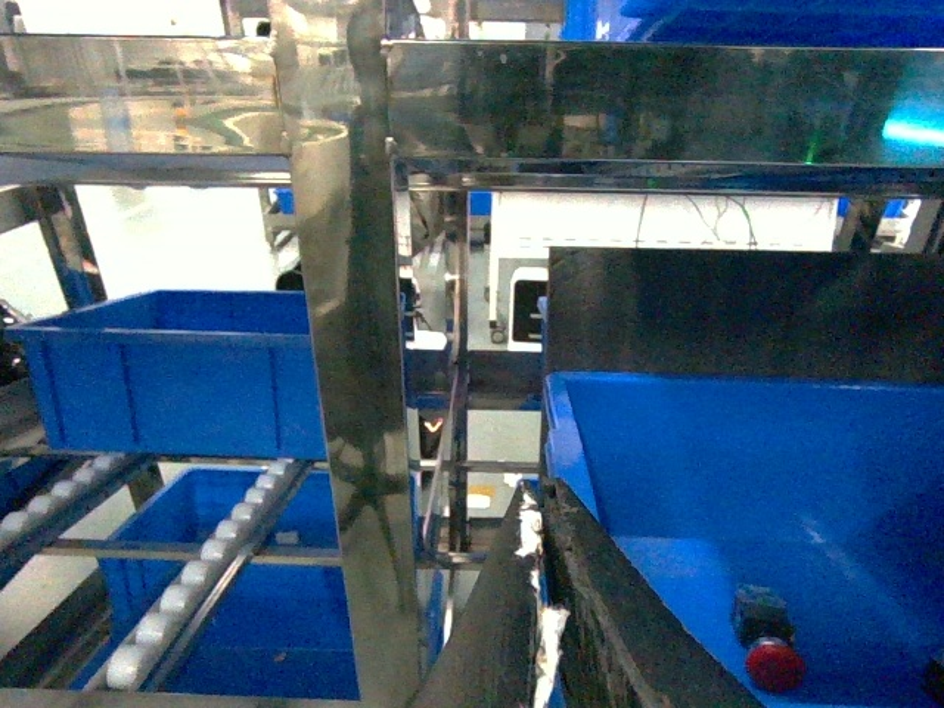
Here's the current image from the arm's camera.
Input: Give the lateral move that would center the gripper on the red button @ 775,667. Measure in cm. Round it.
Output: 19 centimetres right
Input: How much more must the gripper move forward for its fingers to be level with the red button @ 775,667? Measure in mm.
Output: roughly 172 millimetres
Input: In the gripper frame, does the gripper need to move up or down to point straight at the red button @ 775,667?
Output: down
